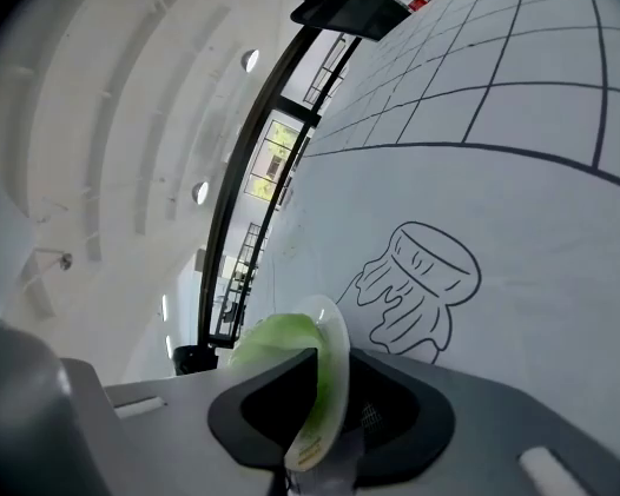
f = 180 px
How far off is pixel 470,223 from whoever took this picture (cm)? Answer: 6.2 cm
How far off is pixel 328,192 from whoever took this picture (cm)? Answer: 25.6 cm
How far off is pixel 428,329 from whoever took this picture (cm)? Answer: 6.6 cm
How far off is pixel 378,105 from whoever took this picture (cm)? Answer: 19.3 cm
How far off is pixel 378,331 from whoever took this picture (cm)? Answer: 9.4 cm
